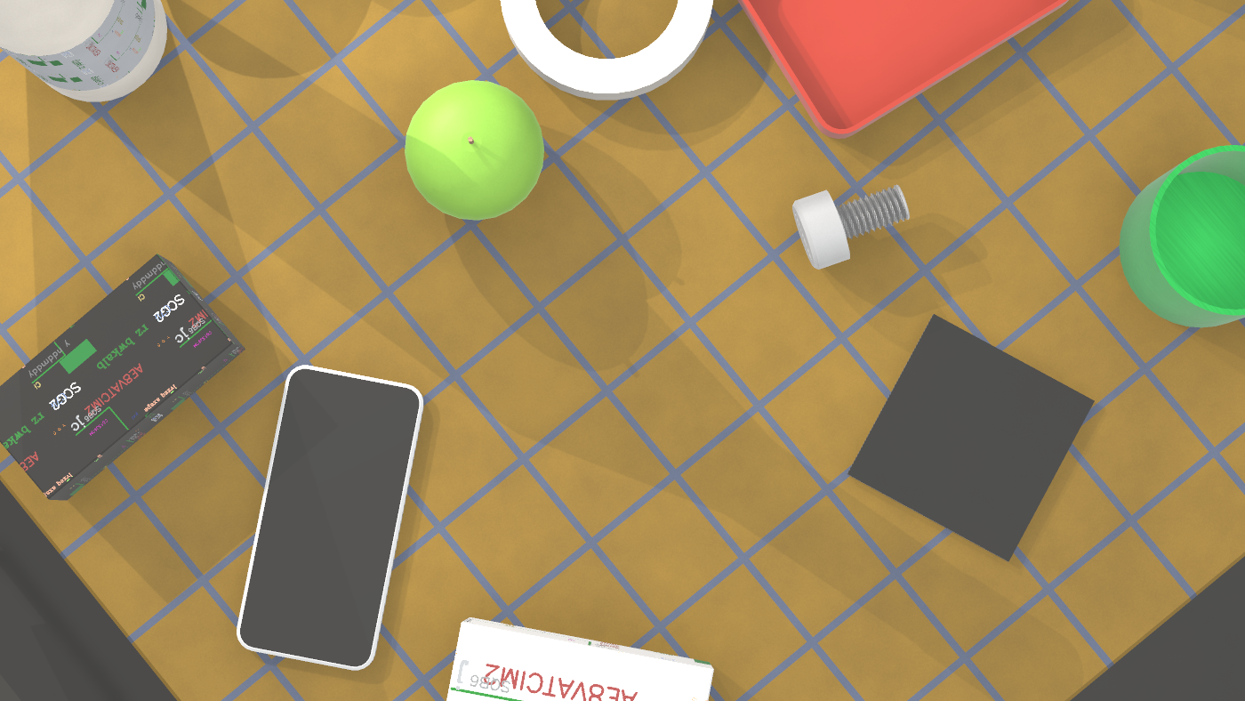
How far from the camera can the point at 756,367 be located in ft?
5.005

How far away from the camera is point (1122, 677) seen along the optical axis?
2.174 metres

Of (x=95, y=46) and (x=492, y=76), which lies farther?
(x=492, y=76)

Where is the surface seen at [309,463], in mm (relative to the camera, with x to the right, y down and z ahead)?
(-163, 59, 1514)

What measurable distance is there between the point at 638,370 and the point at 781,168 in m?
0.131

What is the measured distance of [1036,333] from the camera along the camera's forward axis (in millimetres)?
1527

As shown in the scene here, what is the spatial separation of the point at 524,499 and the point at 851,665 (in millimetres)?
192

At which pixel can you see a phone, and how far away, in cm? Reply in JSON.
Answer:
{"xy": [330, 518], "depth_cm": 151.2}

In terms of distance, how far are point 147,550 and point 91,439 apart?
0.257 ft

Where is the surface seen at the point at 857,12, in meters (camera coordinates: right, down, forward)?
(0.124, -0.179, 1.534)

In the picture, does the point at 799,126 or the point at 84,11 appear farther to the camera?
the point at 799,126

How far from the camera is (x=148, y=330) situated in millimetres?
1476

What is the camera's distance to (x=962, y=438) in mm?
1519

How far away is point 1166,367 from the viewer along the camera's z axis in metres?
1.526

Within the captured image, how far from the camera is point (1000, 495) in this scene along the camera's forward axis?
4.979 ft

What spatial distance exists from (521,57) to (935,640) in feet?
1.234

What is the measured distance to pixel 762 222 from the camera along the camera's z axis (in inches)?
60.25

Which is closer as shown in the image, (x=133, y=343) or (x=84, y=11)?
(x=84, y=11)

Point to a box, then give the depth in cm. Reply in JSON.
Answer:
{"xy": [111, 378], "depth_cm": 147.4}
